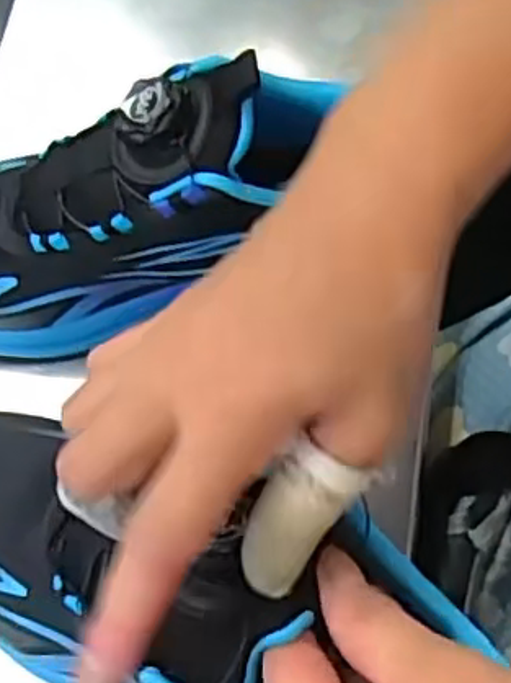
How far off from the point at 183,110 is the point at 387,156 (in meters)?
0.112

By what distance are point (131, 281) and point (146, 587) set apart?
0.553 feet

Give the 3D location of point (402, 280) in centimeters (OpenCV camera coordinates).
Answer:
(3.9, -1.6, 24.8)

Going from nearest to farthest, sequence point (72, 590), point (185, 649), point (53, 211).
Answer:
point (185, 649) → point (72, 590) → point (53, 211)

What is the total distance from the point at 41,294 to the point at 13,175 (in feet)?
0.172

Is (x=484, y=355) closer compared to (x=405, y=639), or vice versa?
(x=405, y=639)

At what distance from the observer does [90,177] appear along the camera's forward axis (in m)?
0.360

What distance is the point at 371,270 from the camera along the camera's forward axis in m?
0.247

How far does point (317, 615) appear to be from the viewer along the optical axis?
27.1 centimetres

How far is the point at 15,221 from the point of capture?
1.221 feet

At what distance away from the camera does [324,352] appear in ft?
0.808

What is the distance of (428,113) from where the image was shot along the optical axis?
0.254 metres

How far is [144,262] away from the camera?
14.55 inches

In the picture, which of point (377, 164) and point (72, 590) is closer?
point (377, 164)

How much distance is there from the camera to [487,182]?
10.03 inches

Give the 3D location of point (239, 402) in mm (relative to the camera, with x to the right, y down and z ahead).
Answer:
(-4, 16, 246)

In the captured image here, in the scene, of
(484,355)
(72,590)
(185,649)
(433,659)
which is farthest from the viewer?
(484,355)

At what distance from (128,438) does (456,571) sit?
0.699ft

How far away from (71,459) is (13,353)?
16.8 centimetres

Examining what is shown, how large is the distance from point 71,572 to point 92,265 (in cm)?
12.1

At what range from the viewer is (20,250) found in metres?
0.378

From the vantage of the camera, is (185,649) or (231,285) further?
(185,649)

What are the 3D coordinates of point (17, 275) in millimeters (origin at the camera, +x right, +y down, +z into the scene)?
(-95, -26, 381)
